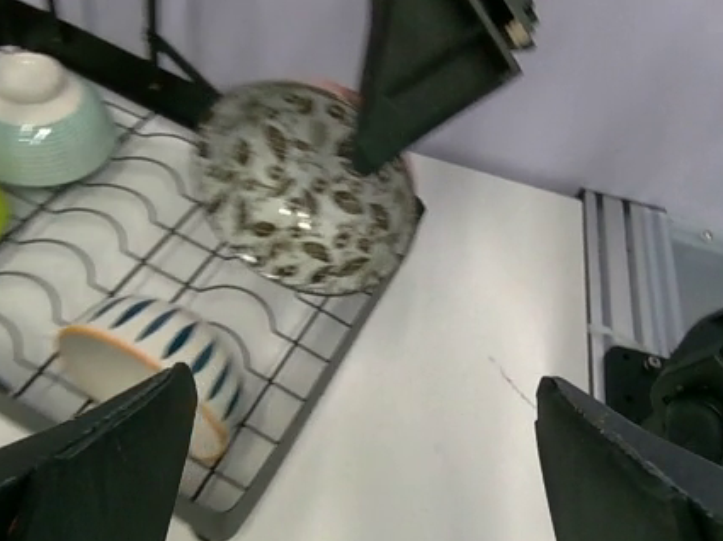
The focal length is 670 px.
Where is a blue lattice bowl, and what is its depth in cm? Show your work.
Pixel: (39, 130)
Edge pixels: (0, 182), (75, 75)
Apparent span = √((75 - 0)² + (182 - 75)²) = 131 px
Actual span ≈ 9.7 cm
Depth = focal length × actual span / apparent span = 670 × 9.7 / 131 = 49.6 cm
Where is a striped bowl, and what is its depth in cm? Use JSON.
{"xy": [130, 337], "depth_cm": 33.5}
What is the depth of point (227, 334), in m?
0.475
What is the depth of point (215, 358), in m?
0.357
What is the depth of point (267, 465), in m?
0.374
